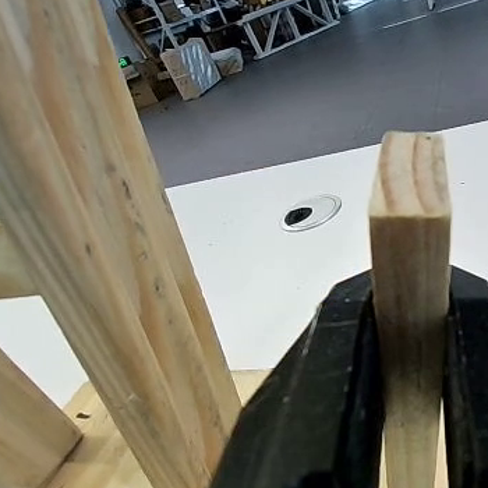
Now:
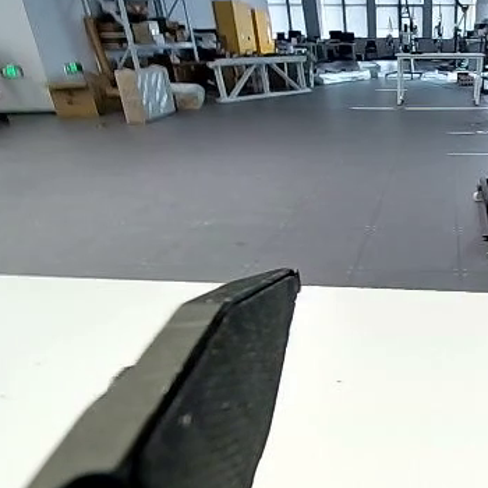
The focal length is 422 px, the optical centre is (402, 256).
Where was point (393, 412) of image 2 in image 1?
out of view
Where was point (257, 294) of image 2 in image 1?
on the gripper
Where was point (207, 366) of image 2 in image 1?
on the gripper
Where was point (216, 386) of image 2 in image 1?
on the gripper
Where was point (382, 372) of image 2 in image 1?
out of view
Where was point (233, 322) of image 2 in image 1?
on the gripper
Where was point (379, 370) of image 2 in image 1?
out of view
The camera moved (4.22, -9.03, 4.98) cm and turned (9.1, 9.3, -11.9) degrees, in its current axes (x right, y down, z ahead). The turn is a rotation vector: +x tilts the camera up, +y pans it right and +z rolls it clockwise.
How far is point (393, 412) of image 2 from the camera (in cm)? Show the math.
Same point in image 1: out of view, so can't triangulate
Depth by eye ≈ 27.2 cm
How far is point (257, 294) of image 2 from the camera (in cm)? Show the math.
Same point in image 1: it moves with the camera, so can't triangulate
Depth by eye ≈ 8.0 cm
